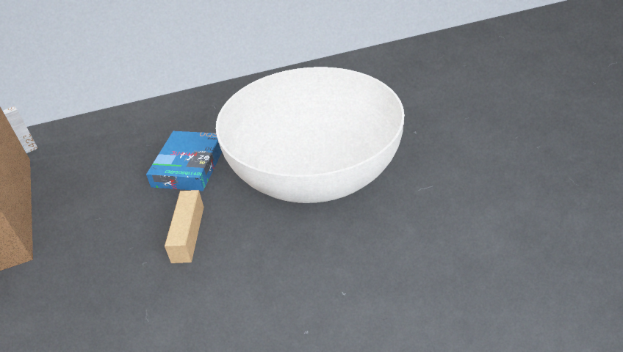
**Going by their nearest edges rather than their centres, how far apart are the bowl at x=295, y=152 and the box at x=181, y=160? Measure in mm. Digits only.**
25

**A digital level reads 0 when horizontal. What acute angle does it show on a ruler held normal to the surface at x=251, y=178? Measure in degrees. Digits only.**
10

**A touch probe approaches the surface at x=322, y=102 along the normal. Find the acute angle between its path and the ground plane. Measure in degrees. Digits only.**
33

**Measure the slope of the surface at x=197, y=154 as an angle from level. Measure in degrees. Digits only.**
0

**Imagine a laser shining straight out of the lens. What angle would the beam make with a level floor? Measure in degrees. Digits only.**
41

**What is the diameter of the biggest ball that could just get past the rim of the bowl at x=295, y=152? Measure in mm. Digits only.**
156

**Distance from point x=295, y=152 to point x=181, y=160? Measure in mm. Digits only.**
106

